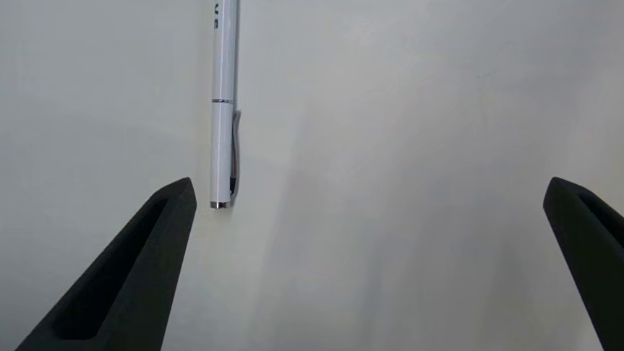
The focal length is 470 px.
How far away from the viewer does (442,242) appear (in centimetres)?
19.7

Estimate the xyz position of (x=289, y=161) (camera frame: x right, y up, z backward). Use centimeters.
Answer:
(-1.0, 0.6, -21.0)

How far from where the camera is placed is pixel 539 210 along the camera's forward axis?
0.188m

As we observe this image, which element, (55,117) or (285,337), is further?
(55,117)

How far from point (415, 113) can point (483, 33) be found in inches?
1.64

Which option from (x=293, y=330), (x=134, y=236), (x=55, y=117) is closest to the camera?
(x=134, y=236)

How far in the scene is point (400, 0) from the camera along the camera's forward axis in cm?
19.8

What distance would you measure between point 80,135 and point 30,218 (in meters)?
0.051

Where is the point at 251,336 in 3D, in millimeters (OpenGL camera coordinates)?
(-28, -76, -216)

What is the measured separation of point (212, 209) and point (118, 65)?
0.080 metres

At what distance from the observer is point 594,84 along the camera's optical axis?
0.183 meters

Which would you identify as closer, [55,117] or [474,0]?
[474,0]

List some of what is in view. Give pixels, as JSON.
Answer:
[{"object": "silver band", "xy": [222, 101]}]

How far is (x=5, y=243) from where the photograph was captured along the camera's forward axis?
24.3 cm

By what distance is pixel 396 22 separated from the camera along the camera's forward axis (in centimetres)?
19.9

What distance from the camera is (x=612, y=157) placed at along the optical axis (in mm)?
181

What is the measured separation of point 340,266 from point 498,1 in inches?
5.07

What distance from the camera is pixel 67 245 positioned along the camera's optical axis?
0.771 feet
